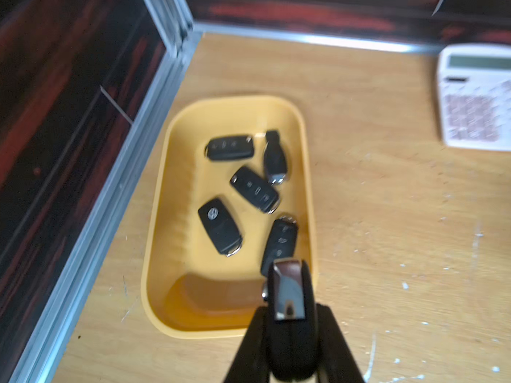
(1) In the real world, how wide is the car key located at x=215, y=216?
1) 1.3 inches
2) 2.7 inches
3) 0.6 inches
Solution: 1) 1.3 inches
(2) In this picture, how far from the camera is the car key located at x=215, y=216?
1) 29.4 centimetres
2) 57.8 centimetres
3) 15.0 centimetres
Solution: 1) 29.4 centimetres
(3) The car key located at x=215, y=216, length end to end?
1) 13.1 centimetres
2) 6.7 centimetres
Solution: 2) 6.7 centimetres
